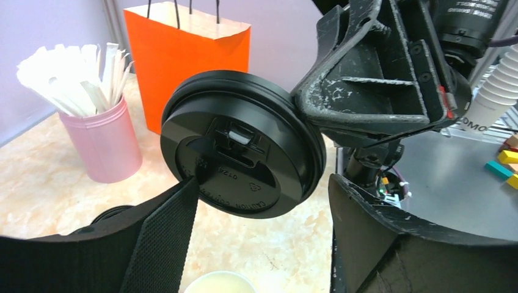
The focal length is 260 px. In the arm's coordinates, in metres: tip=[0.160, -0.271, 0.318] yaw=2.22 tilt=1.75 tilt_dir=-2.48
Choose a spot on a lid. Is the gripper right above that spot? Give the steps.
Lid: pixel (238, 143)
Where the gripper would land: (263, 180)
Error right in the image ≈ -0.013 m
Error up in the image ≈ -0.017 m (measured in the arm's xy plane; from this camera angle, the point appears above the landing spot)
Image right, in the arm's axes = (cos(yaw), sin(yaw)) = (cos(2.22), sin(2.22)) = (-0.605, 0.797)
Image up, in the arm's axes = (-sin(yaw), cos(yaw)) = (-0.797, -0.605)
Move = error right · image right + error up · image up = -0.013 · (-0.605, 0.797) + (-0.017) · (-0.797, -0.605) = (0.021, 0.000) m
New position = tip + move = (0.160, -0.271) + (0.021, 0.000) = (0.181, -0.271) m
Distance to move = √(0.021² + 0.000²) = 0.021 m
Lined up (within 0.02 m)? 0.021 ≥ 0.02, so no
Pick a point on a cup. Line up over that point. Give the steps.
Cup: pixel (101, 133)
Where the gripper would land: (263, 180)
Error right in the image ≈ -0.265 m
Error up in the image ≈ 0.250 m
Image right, in the arm's axes = (cos(yaw), sin(yaw)) = (cos(2.22), sin(2.22)) = (-0.605, 0.797)
Image up, in the arm's axes = (-sin(yaw), cos(yaw)) = (-0.797, -0.605)
Move = error right · image right + error up · image up = -0.265 · (-0.605, 0.797) + 0.250 · (-0.797, -0.605) = (-0.039, -0.362) m
New position = tip + move = (0.160, -0.271) + (-0.039, -0.362) = (0.121, -0.633) m
Distance to move = √((-0.039)² + (-0.362)²) = 0.364 m
Lined up before the move (within 0.02 m)? 0.364 ≥ 0.02, so no
